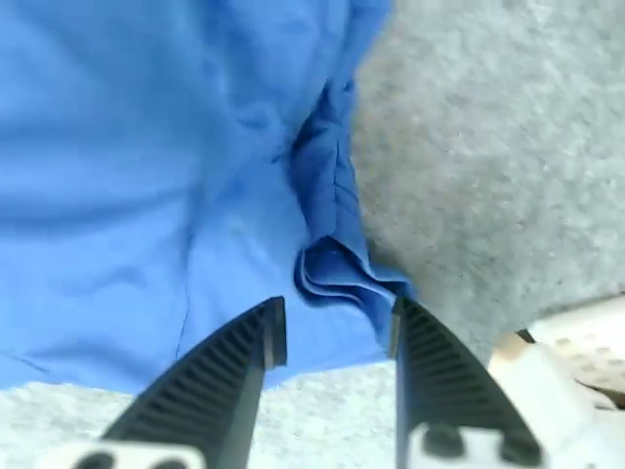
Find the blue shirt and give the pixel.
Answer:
[337, 275]

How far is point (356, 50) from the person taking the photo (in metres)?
0.17

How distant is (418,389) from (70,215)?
0.471 feet

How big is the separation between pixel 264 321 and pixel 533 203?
0.408 feet

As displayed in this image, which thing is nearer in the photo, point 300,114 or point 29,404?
point 300,114

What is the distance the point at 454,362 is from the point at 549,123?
11.5cm

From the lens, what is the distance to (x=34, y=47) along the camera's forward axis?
16.3cm

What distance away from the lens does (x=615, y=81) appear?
0.16 m

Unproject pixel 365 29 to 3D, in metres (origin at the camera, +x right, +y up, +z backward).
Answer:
(0.020, 0.076, -0.163)

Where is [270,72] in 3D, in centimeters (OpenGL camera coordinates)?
(-1.5, 6.1, -16.5)

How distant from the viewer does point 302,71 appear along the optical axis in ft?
0.54

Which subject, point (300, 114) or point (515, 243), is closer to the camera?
point (300, 114)

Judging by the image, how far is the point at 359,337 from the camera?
188 mm

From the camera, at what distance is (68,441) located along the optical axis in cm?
24.5

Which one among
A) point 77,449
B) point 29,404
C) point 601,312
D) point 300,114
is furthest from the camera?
point 29,404

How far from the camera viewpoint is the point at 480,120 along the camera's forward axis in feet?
0.56

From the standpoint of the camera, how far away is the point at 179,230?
171mm

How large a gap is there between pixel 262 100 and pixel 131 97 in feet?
0.17
